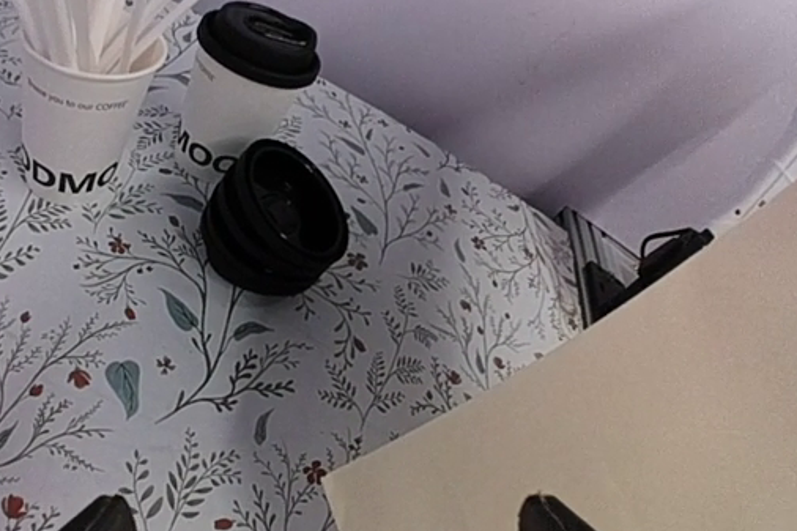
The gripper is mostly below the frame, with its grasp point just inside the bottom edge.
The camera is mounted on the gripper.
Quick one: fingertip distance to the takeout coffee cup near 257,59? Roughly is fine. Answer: Approximately 29 cm
